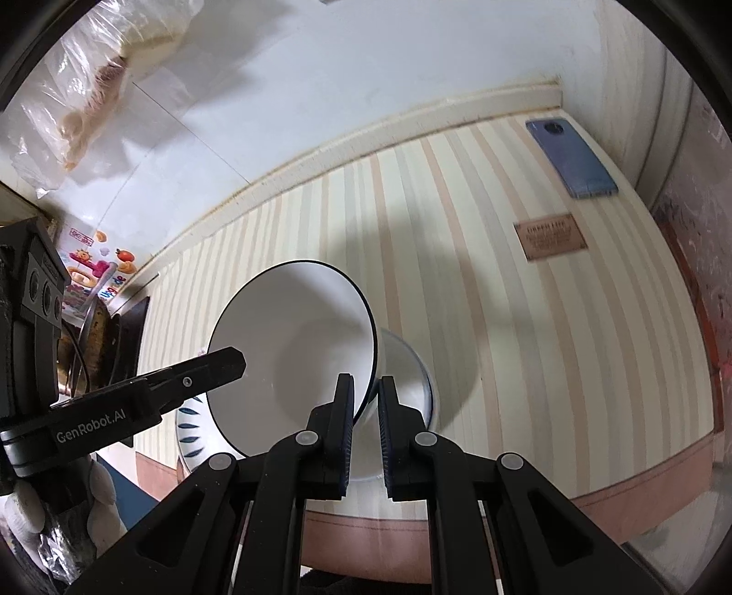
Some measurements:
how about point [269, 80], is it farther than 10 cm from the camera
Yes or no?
Yes.

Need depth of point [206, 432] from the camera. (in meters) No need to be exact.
Approximately 0.31 m.

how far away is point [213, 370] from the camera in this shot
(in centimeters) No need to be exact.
Approximately 12 cm.

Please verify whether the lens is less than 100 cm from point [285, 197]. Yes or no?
Yes.

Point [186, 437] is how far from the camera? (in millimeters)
Approximately 308 mm.

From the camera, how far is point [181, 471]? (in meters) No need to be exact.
Approximately 0.32 m.

